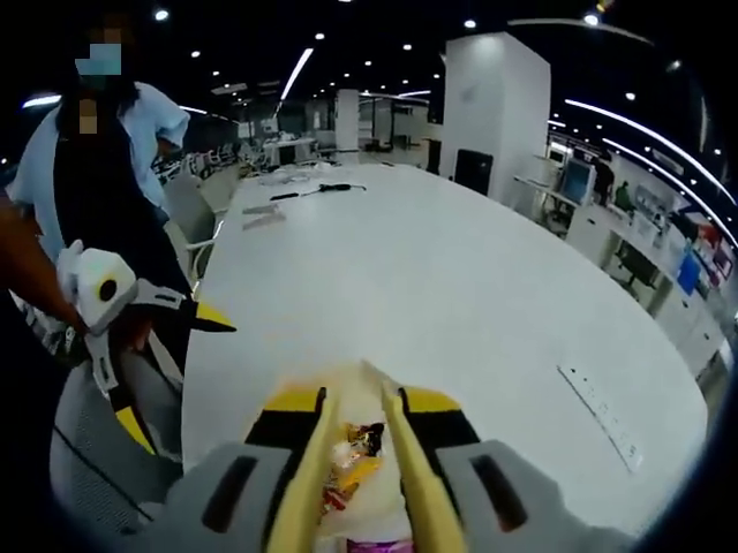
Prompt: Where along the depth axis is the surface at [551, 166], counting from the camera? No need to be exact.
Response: 1.67 m

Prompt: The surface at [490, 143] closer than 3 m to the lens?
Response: Yes

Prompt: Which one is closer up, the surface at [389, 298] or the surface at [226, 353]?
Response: The surface at [226, 353]

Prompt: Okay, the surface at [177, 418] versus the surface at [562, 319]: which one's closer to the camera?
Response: The surface at [177, 418]

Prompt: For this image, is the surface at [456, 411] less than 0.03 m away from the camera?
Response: No

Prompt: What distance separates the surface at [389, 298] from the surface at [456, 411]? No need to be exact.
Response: 0.36 m

